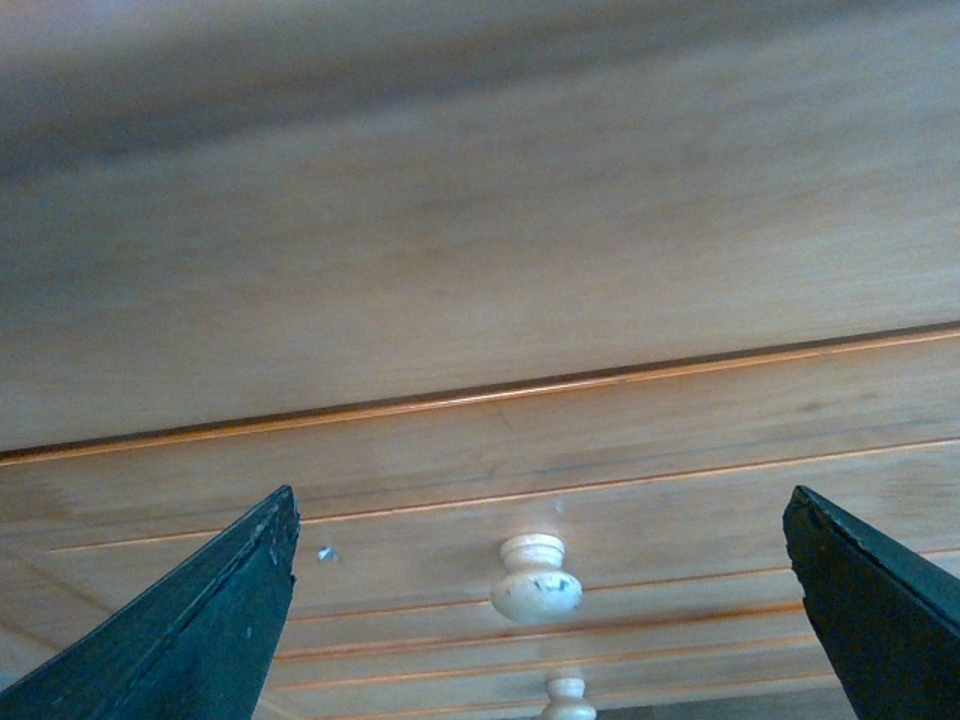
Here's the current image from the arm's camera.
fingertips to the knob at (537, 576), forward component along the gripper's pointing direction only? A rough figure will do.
32 millimeters
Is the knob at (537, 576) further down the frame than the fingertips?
yes
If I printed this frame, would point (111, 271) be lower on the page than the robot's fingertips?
no
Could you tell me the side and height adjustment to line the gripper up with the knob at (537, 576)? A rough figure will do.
7 millimeters to the right; 56 millimeters down
